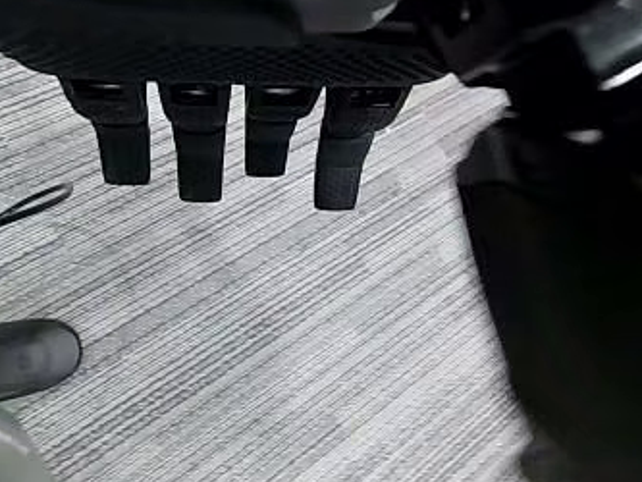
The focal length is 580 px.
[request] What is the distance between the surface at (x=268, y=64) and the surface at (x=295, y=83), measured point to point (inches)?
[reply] 0.5
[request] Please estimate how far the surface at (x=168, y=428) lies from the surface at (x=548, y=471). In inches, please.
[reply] 21.4
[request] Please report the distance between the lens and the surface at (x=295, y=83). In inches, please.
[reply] 4.2
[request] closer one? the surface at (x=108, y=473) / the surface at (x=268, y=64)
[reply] surface at (x=268, y=64)
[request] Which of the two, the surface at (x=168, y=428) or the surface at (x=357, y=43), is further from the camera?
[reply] surface at (x=168, y=428)
